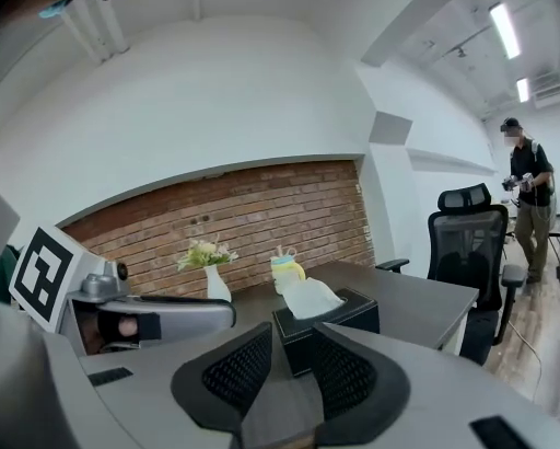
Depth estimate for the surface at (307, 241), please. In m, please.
approx. 1.008 m
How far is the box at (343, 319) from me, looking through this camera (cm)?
approx. 26.2 cm
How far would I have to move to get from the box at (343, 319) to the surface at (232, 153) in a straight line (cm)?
approx. 86.5 cm
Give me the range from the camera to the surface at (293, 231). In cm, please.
approx. 99.4 cm
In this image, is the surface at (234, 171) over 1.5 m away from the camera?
nope
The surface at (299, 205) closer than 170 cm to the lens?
yep
